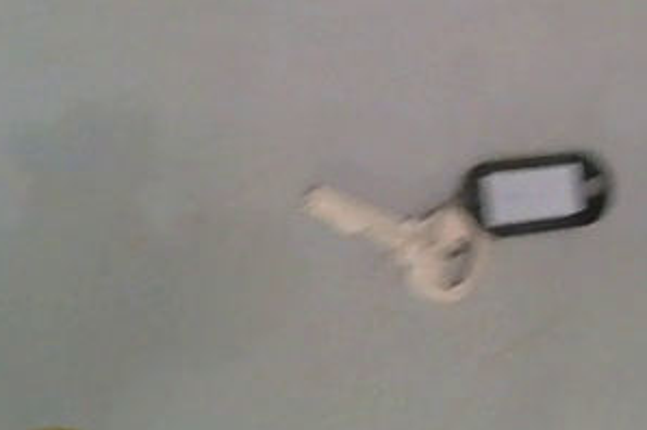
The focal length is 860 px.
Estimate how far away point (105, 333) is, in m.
0.204
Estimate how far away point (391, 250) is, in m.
0.229
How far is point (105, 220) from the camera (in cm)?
20.4
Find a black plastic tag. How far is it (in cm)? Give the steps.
Position in the image: (543, 192)
Opposite edges: (532, 158), (540, 231)
Span in pixels = √((540 - 532)² + (231 - 158)²) = 73 px
True span ≈ 2.1 cm
Depth = focal length × true span / span in pixels = 860 × 2.1 / 73 = 24.7 cm
